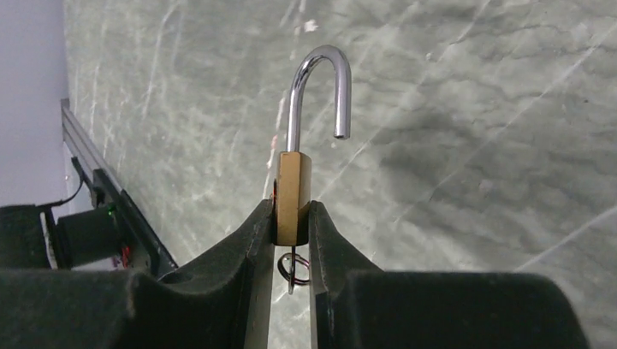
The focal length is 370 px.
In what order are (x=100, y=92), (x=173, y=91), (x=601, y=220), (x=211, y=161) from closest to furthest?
(x=601, y=220), (x=211, y=161), (x=173, y=91), (x=100, y=92)

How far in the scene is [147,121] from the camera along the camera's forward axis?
360 millimetres

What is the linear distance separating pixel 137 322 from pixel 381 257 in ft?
0.501

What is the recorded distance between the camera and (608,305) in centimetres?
11.5

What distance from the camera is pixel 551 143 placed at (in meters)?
0.117

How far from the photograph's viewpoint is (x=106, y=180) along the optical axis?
485mm

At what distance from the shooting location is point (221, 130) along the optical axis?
26.1 cm

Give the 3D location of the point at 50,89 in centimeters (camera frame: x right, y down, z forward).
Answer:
(-41.9, -13.8, 59.0)

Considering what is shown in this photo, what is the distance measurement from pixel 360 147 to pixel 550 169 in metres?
0.077

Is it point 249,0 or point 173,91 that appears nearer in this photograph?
point 249,0

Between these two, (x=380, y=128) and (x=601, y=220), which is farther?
(x=380, y=128)

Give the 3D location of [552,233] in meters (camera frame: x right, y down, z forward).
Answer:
(0.080, 0.020, 0.122)

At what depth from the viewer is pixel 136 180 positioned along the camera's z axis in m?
0.413

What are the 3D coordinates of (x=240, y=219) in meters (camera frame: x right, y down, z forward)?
(-0.049, 0.032, 0.264)

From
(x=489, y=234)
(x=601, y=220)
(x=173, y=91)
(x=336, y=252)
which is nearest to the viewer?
(x=336, y=252)

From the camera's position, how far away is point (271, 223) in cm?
12.0

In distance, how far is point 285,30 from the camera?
196 millimetres

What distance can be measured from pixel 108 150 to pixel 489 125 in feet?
1.554

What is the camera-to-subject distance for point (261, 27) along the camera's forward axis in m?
0.210

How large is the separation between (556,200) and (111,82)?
1.451 feet

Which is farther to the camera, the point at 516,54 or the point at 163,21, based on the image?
the point at 163,21

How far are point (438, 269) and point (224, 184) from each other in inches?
6.53

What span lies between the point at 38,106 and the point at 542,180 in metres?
0.708
